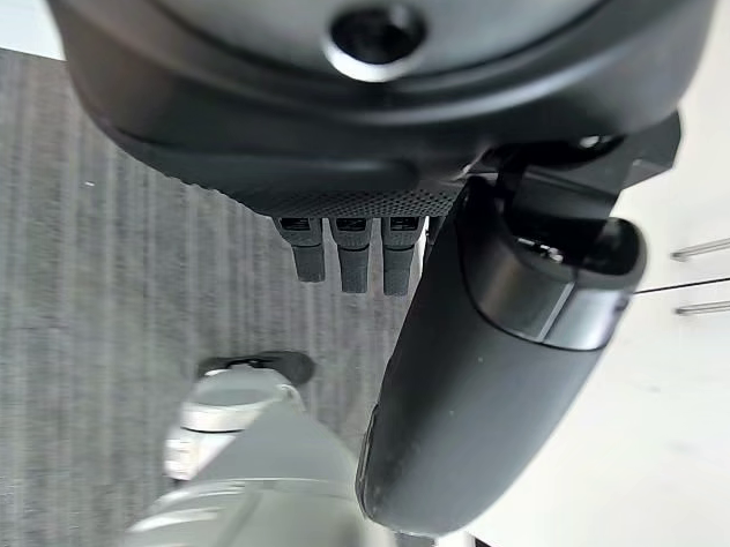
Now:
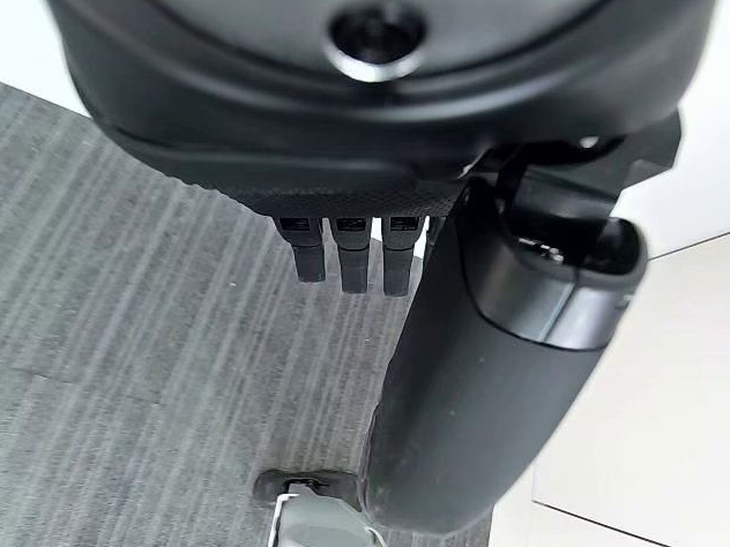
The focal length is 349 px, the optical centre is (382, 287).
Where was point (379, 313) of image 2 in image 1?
hidden
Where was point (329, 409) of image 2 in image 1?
[252, 292]
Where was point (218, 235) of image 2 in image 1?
[50, 131]
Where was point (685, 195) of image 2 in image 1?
out of view
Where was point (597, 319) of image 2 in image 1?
on the gripper
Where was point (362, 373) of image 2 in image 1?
[276, 251]
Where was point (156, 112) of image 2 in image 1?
on the gripper
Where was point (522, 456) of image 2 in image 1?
on the gripper
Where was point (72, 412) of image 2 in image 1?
out of view
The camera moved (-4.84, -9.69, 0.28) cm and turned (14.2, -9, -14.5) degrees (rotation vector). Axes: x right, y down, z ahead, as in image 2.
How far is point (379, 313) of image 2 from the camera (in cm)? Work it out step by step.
Same point in image 1: hidden, so can't triangulate
Estimated depth ≈ 66.2 cm
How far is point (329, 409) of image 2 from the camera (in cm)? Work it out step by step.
Same point in image 1: (252, 292)
Lens distortion: small
Corrected for the turn = (252, 292) rotated by (-14.2, 9, 14.5) degrees = (301, 352)
Shift in y = 352 − 409 = -57 px
Pixels from centre = 352 − 287 = 65 px
Depth = (focal length × move down − pixels from centre × move ahead) / shift = (349 × (-9.69) − 65 × 0.28) / (-57) = (-3381.81 − 18.2) / (-57) = -3400.01 / (-57) = 59.6 cm
